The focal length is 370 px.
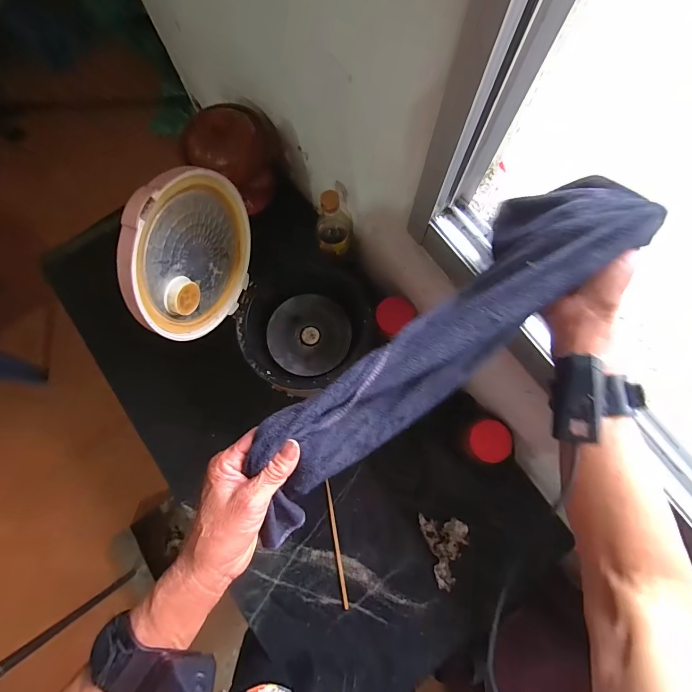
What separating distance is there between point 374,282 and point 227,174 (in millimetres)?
368

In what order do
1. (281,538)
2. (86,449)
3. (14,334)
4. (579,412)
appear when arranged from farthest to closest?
1. (86,449)
2. (14,334)
3. (281,538)
4. (579,412)

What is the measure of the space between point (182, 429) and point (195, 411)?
50 millimetres

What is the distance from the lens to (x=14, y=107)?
141.3 centimetres

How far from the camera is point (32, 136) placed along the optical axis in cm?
150.5

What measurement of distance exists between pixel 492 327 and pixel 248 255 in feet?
1.382

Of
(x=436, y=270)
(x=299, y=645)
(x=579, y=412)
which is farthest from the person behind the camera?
(x=299, y=645)

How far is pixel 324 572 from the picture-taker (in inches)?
28.13

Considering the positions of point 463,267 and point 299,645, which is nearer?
point 463,267

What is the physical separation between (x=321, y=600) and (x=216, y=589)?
0.523m

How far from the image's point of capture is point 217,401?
90.6cm

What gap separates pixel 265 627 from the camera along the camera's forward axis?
694 mm

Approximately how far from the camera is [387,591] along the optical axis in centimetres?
70.5

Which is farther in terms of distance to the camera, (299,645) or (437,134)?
(299,645)

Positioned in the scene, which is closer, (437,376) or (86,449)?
(437,376)

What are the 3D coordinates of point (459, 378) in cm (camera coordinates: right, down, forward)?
(11.4, 3.3, 36.9)

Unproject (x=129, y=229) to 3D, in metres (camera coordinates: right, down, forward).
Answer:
(-0.232, -0.125, 0.392)

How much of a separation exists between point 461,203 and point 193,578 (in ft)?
1.714

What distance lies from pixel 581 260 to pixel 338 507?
0.619 m

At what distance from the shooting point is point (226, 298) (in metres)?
0.595

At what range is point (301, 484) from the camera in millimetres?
322

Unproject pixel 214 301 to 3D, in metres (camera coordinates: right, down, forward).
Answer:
(-0.207, -0.069, 0.573)

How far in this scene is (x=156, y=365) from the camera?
0.822m
